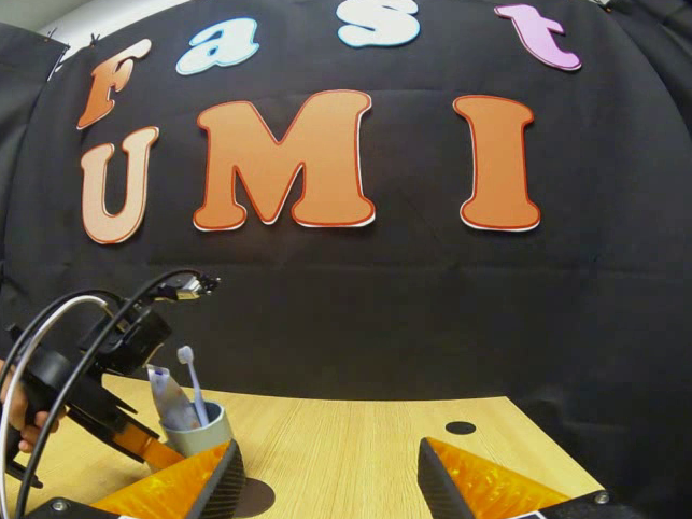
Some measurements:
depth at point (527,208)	22.0 in
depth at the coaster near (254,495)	11.2 in
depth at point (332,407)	22.4 in
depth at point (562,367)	22.1 in
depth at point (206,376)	25.5 in
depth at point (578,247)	21.6 in
